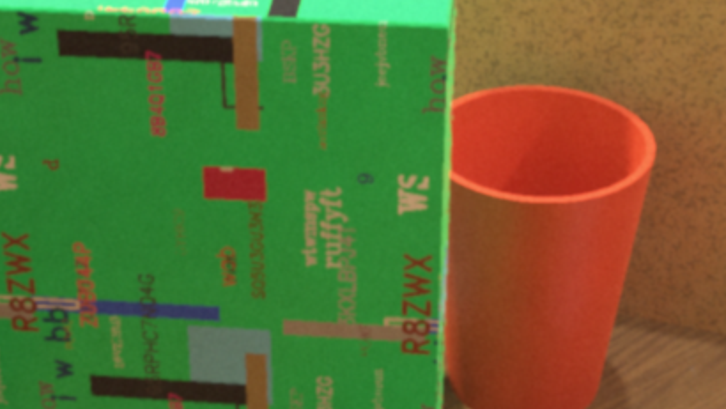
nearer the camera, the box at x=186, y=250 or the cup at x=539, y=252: The box.
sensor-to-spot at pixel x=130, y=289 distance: 56.9 centimetres.
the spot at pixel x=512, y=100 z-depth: 71.4 centimetres.
